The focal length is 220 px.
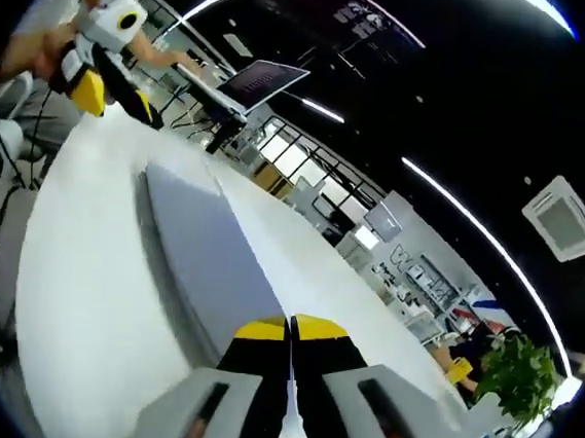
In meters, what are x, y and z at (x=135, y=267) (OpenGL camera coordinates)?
(-0.113, -0.035, -0.123)

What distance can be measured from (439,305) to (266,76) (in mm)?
5365

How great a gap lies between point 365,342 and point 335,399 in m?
0.375

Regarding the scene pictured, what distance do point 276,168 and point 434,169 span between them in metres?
3.718

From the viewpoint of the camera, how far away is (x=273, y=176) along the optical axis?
5426 millimetres

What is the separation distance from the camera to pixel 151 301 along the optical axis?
0.114m

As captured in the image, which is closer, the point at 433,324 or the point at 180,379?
the point at 180,379

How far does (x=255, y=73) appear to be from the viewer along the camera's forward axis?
647 mm

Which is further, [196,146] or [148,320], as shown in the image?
[196,146]

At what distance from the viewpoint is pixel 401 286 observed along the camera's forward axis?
14.373 ft

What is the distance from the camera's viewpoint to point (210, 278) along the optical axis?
16.2cm

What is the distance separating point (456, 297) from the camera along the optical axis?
3.705 m

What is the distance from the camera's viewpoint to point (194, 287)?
13.9cm

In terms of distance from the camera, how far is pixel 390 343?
45.1 centimetres

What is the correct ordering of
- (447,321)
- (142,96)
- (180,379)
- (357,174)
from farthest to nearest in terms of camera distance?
(357,174)
(447,321)
(142,96)
(180,379)

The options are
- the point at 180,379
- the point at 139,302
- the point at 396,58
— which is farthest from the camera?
the point at 396,58

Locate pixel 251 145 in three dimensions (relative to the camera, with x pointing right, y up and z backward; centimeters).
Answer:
(-106.7, 192.2, -535.8)

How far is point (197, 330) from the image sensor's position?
11.8 cm

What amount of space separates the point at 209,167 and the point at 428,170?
3749mm

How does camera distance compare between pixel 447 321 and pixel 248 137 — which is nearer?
pixel 447 321

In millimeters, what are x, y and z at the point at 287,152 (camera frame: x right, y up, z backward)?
(-130, 1707, -5394)

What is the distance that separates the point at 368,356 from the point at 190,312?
0.319 m

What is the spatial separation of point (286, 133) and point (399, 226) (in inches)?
148.13
